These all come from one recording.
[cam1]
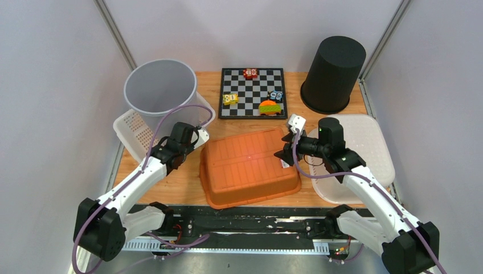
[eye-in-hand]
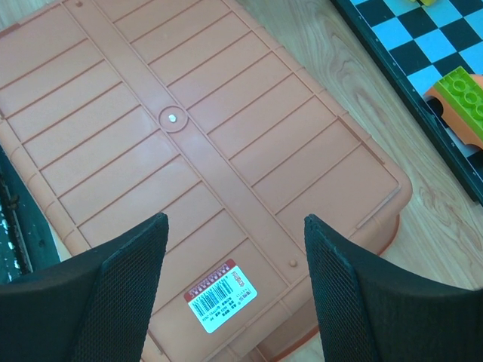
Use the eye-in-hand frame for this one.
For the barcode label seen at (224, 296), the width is 40 mm.
